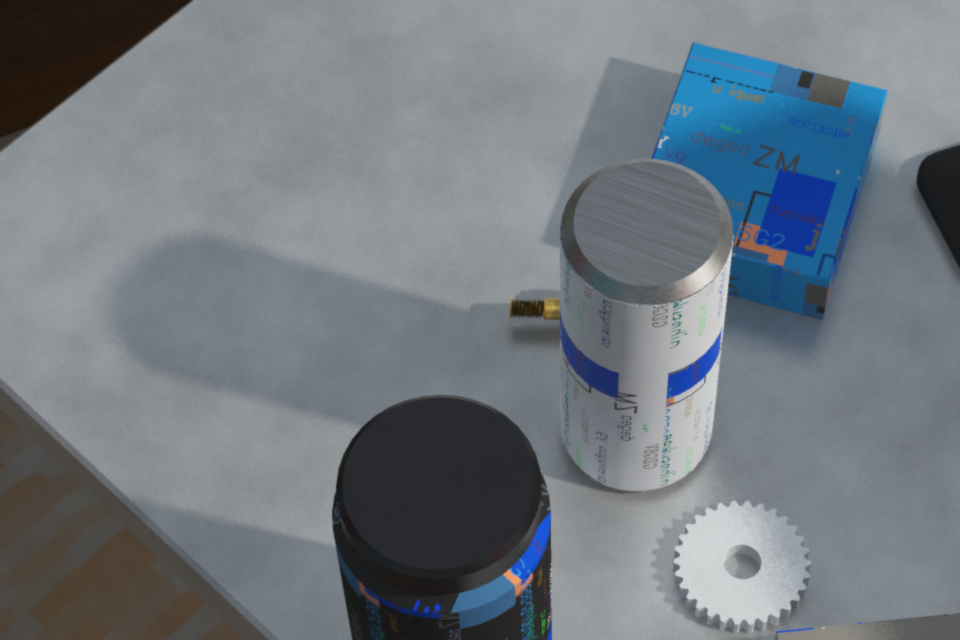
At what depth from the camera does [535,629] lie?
78.3 cm

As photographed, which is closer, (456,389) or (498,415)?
(498,415)

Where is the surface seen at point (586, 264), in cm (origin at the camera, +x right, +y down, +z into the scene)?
(3.2, -1.7, 77.4)

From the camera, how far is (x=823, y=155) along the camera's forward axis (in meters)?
0.92

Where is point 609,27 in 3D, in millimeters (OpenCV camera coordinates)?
(50, -113, 984)

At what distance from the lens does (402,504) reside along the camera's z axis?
73.2cm

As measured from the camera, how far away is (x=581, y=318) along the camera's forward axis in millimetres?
796

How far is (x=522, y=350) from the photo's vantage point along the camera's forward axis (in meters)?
0.91

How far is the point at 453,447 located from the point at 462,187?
0.23 m

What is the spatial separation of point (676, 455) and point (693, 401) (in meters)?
0.03

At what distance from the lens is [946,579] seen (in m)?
0.86

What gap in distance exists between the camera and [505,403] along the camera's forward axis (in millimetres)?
902

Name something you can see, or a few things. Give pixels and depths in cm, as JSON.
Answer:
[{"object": "can", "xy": [641, 321], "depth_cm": 77.9}, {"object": "box", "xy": [776, 167], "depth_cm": 91.6}]

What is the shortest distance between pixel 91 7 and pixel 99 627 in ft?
1.74

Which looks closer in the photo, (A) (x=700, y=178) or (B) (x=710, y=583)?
(A) (x=700, y=178)

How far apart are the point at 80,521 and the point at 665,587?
101.1 centimetres

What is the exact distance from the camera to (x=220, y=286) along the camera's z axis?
0.93 m
